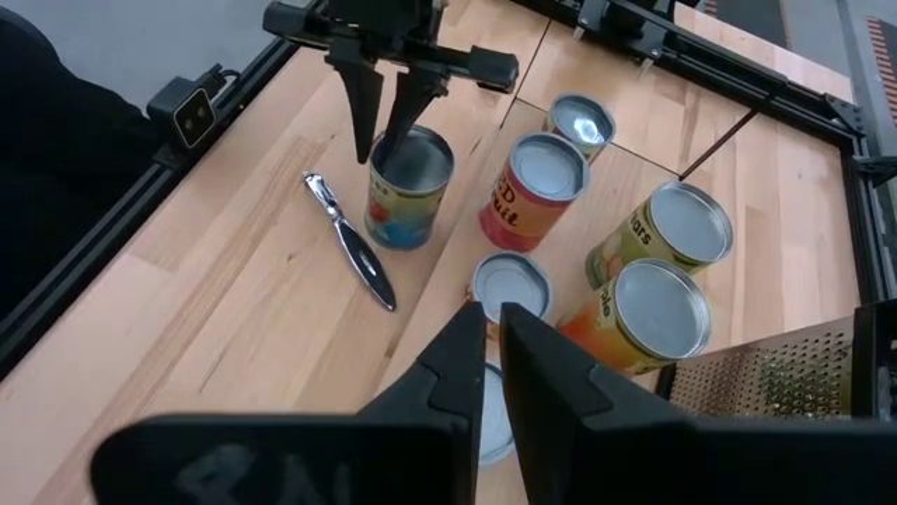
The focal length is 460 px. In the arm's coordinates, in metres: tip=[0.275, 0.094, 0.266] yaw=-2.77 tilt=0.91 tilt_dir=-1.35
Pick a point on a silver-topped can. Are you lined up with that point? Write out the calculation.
Silver-topped can: at (580, 119)
Where the gripper would land if lowered straight down: (386, 462)
Offset right in the image ~ 0.149 m
Offset up in the image ~ 0.281 m
Image right, in the arm's axes = (cos(yaw), sin(yaw)) = (cos(-2.77), sin(-2.77)) = (-0.932, -0.363)
Image up, in the arm's axes = (-sin(yaw), cos(yaw)) = (0.363, -0.932)
Move = offset right * image right + offset up * image up = 0.149 * (-0.932, -0.363) + 0.281 * (0.363, -0.932) = (-0.037, -0.316) m
Target = tip + move = (0.275, 0.094) + (-0.037, -0.316) = (0.238, -0.222) m
Distance to move = sqrt((-0.037)**2 + (-0.316)**2) = 0.318 m
Lined up (within 0.02 m)? 0.318 >= 0.02, so no
